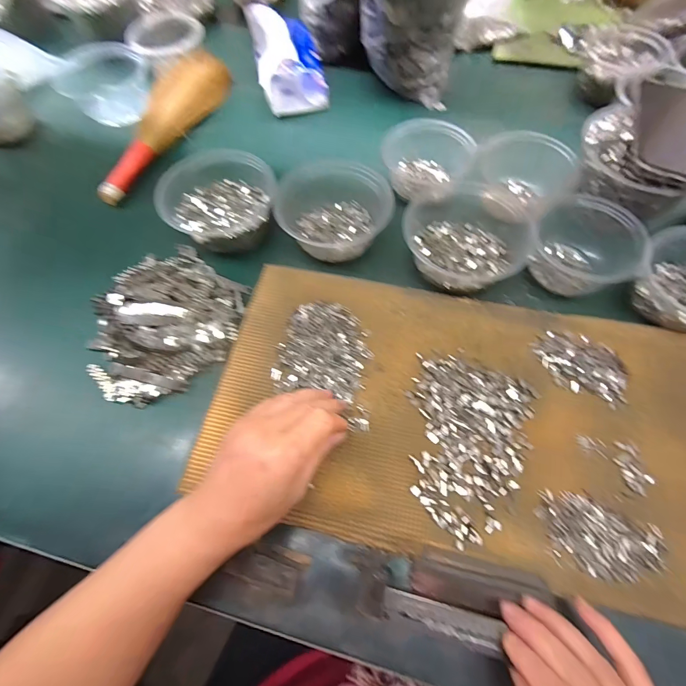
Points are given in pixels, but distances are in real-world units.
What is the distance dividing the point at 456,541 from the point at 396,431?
10.1 centimetres

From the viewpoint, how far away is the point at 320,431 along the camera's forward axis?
0.25 meters

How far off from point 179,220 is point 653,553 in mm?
559

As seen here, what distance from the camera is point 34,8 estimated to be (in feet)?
2.05

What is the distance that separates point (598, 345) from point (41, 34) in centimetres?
104.4

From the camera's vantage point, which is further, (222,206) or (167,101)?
(167,101)

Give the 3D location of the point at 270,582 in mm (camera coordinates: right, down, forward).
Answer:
(-61, 199, 288)

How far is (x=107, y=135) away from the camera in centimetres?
55.9

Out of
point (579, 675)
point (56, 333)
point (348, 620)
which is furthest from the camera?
point (56, 333)

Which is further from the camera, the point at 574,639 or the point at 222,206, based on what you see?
the point at 222,206

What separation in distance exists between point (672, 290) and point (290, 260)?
0.44 meters

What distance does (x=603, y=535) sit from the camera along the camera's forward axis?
11.16 inches

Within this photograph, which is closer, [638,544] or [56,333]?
[638,544]

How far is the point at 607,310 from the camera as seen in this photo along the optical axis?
0.39 meters

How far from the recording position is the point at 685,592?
271 millimetres

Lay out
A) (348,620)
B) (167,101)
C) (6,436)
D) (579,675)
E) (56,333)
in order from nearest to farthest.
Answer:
(579,675) < (348,620) < (6,436) < (56,333) < (167,101)

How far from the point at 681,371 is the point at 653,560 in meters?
0.19

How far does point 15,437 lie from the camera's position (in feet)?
1.18

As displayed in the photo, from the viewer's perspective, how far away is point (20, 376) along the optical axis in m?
0.40

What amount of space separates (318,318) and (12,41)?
783 millimetres

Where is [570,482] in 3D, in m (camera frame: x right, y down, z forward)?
(0.202, 0.123, 0.307)

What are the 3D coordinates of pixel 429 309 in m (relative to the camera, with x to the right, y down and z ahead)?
(0.097, -0.038, 0.389)

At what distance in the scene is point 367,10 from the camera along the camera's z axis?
0.49 m
